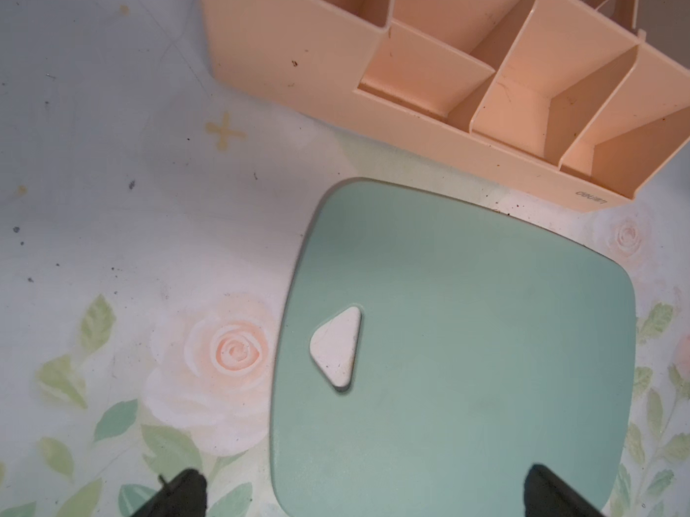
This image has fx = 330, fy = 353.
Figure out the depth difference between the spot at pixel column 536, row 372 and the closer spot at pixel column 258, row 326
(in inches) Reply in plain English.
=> 2.2 in farther.
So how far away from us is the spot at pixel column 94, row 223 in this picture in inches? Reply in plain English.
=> Approximately 8.0 in.
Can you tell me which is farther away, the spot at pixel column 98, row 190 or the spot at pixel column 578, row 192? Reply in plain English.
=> My answer is the spot at pixel column 578, row 192.
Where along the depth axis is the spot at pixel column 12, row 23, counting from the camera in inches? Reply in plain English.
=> Close to 7.7 in.
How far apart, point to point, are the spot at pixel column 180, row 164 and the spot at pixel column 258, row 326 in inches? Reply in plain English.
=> roughly 4.2 in
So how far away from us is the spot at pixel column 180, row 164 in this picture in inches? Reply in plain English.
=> Its depth is about 8.4 in.
